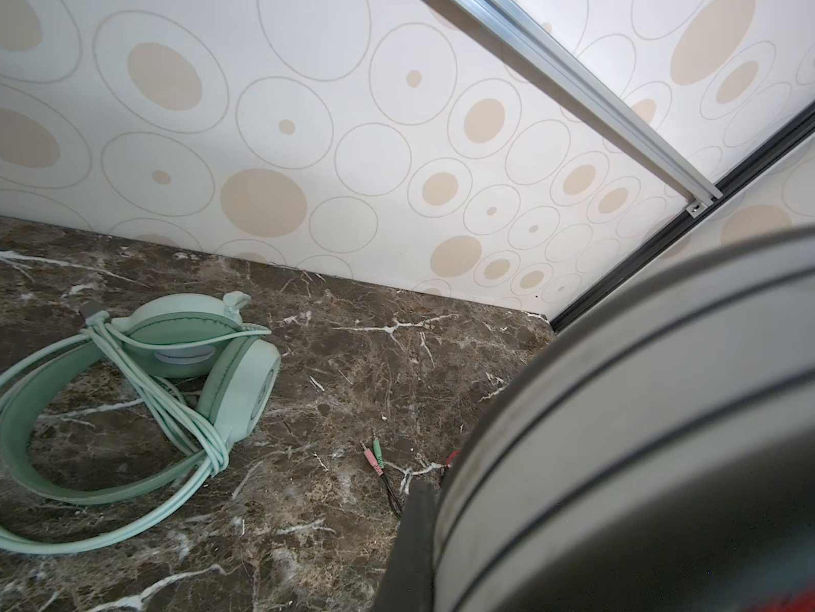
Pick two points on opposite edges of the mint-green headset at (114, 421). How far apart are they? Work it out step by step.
Real span ≈ 17.7 cm
Endpoints: (51, 345), (182, 504)
Span in pixels = √((182 − 51)² + (504 − 345)²) = 206 px
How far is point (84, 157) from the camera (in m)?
0.367
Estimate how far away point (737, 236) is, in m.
0.690
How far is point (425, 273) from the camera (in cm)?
67.5
